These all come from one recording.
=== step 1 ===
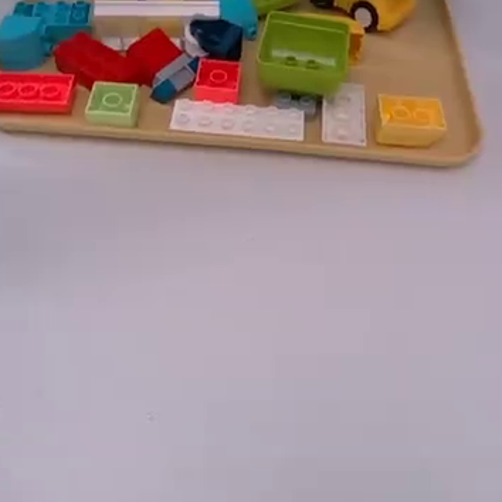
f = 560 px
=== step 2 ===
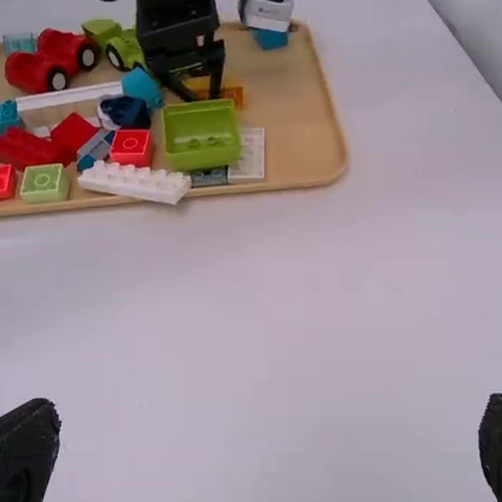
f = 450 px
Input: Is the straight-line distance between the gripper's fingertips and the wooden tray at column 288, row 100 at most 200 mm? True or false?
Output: False.
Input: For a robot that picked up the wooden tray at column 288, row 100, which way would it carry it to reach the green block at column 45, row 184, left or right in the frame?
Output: Left.
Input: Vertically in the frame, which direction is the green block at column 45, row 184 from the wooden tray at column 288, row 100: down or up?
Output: Down.
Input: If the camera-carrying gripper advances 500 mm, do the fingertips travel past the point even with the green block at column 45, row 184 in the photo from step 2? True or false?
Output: True.
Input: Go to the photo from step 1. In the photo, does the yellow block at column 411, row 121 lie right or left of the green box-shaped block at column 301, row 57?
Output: Right.
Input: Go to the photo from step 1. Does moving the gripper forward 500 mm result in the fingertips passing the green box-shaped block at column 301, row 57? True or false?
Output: True.
